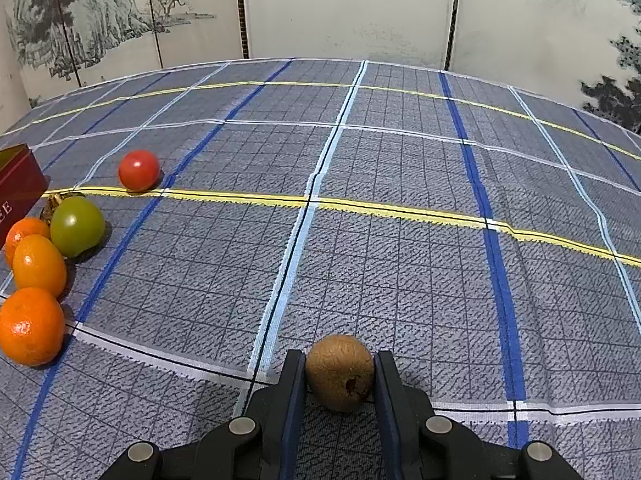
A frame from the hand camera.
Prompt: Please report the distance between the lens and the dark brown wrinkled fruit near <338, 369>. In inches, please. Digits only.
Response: 4.1

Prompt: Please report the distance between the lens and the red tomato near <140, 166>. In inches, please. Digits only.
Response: 7.5

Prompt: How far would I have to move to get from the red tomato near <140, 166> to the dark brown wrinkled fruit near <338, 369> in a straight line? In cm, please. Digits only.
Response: 18.8

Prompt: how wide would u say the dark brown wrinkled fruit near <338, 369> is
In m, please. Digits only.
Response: 0.025

